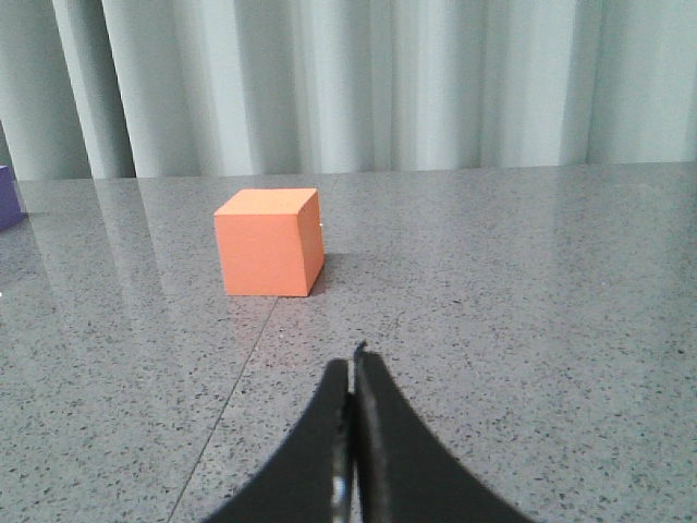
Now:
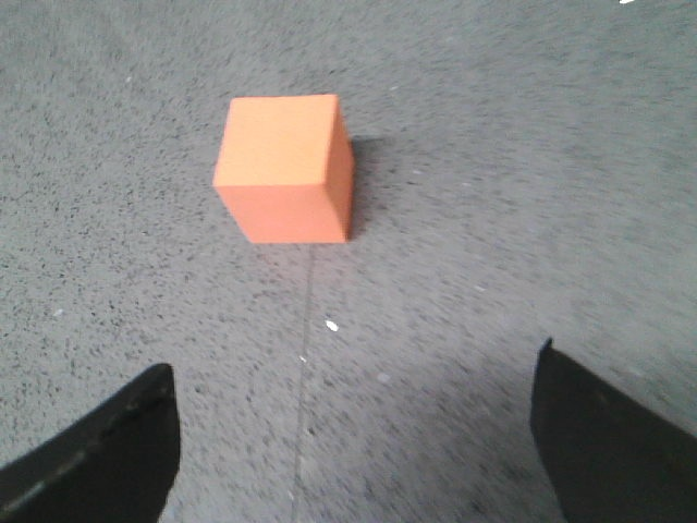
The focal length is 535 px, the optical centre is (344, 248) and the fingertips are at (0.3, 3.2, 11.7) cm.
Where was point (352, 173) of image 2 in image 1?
[321, 263]
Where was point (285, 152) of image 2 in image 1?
[273, 205]
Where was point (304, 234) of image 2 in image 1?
[274, 282]
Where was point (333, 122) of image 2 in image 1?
[313, 200]
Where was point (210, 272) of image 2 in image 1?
[185, 308]
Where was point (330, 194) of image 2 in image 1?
[301, 232]
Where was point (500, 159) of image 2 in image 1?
[439, 264]
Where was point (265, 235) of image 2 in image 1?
[241, 284]
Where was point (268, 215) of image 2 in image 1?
[249, 253]
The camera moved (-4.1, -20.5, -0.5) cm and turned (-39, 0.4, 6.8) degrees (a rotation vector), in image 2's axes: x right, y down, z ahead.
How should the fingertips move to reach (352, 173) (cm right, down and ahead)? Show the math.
Same point in image 1: (321, 263)
Lens distortion: small
With the camera's turn undone = (321, 263) rotated by (39, -0.4, -6.8) degrees = (287, -156)
Disparity in y = -156 - 173 = -329 px
Pixels from centre = -156 - 248 = -404 px
Depth = (focal length × move down - pixels from centre × move ahead) / disparity = (535 × (-20.5) - (-404) × (-0.5)) / (-329) = (-10967.5 - 202) / (-329) = -11169.5 / (-329) = 33.9 cm
Right of the camera = (x - centre x) × depth / focal length = (352 - 344) × 33.9 / 535 = 0.5 cm
Down from the camera = (y - centre y) × depth / focal length = (173 - 248) × 33.9 / 535 = -4.8 cm
From the fingertips = (right, down, depth) - fingertips = (0.5, -4.8, 33.9) - (0.3, 3.2, 11.7) = (0.2, -8.0, 22.2) cm
Between the fingers? no
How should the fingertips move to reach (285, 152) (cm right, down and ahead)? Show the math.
Same point in image 1: (273, 205)
Lens distortion: small
With the camera's turn undone = (273, 205) rotated by (39, -0.4, -6.8) degrees = (208, -246)
Disparity in y = -246 - 152 = -398 px
Pixels from centre = -246 - 248 = -494 px
Depth = (focal length × move down - pixels from centre × move ahead) / disparity = (535 × (-20.5) - (-494) × (-0.5)) / (-398) = (-10967.5 - 247) / (-398) = -11214.5 / (-398) = 28.2 cm
Right of the camera = (x - centre x) × depth / focal length = (285 - 344) × 28.2 / 535 = -3.1 cm
Down from the camera = (y - centre y) × depth / focal length = (152 - 248) × 28.2 / 535 = -5.1 cm
From the fingertips = (right, down, depth) - fingertips = (-3.1, -5.1, 28.2) - (0.3, 3.2, 11.7) = (-3.4, -8.3, 16.5) cm
Between the fingers? no
